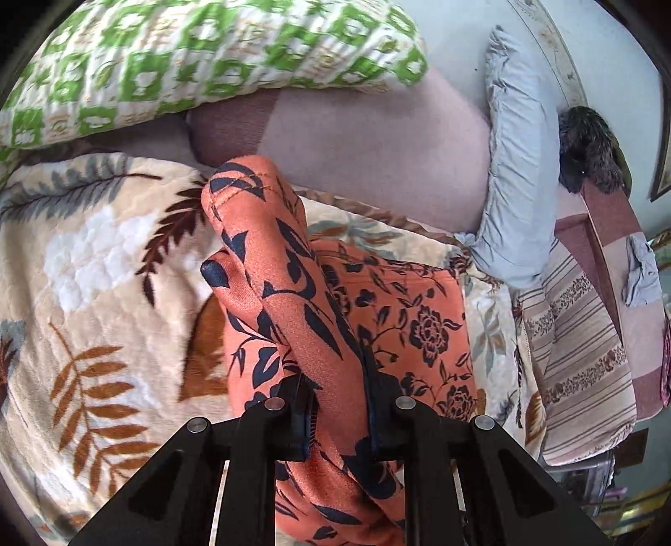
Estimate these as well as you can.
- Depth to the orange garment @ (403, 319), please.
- 26.1 cm
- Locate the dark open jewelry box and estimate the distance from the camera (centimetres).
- no dark open jewelry box in this image
